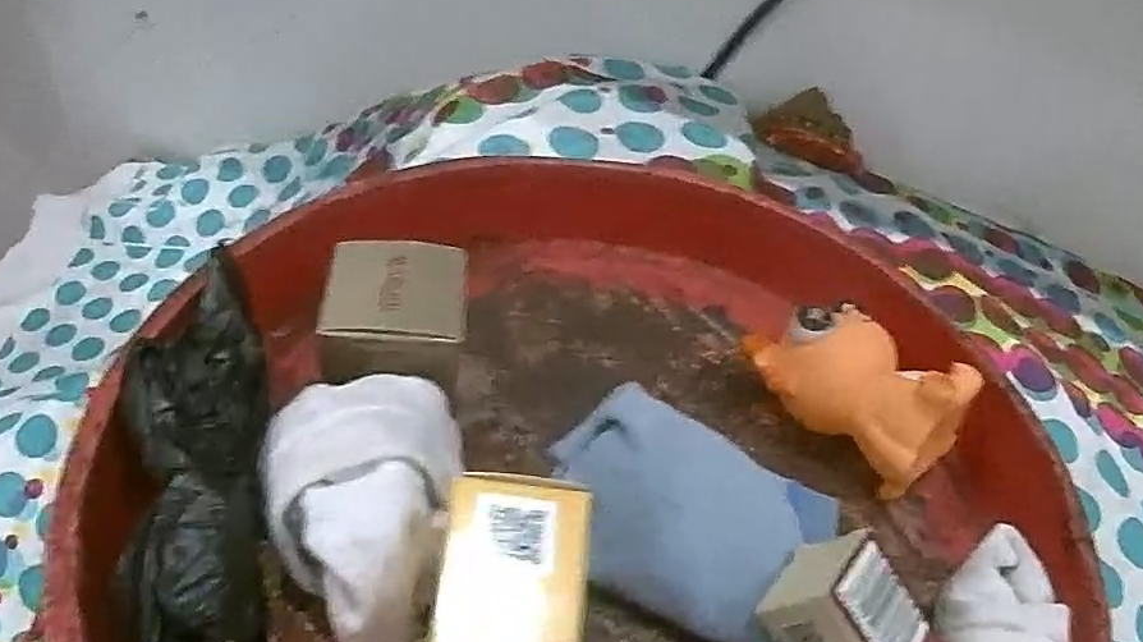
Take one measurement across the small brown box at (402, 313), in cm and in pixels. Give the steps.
Physical size ≈ 4.4 cm
Opposite edges: (321, 306), (464, 320)
Size in the image = √((464 - 321)² + (320 - 306)²) = 144 px
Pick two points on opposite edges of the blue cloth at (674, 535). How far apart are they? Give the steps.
Physical size ≈ 5.2 cm
Opposite edges: (635, 602), (729, 443)
Size in the image = √((729 - 635)² + (602 - 443)²) = 185 px
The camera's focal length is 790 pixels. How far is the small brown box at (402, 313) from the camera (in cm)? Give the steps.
Distance = focal length × physical size / size in the image = 790 × 4.4 / 144 = 24.1 cm
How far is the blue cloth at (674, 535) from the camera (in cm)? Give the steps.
Distance = focal length × physical size / size in the image = 790 × 5.2 / 185 = 22.2 cm
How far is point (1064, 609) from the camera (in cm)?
18.2
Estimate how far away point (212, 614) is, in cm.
17.5
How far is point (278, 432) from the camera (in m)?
0.22
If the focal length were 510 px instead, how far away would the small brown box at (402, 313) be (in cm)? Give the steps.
Distance = focal length × physical size / size in the image = 510 × 4.4 / 144 = 15.6 cm
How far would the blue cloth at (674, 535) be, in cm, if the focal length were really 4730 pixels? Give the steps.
Distance = focal length × physical size / size in the image = 4730 × 5.2 / 185 = 133.0 cm
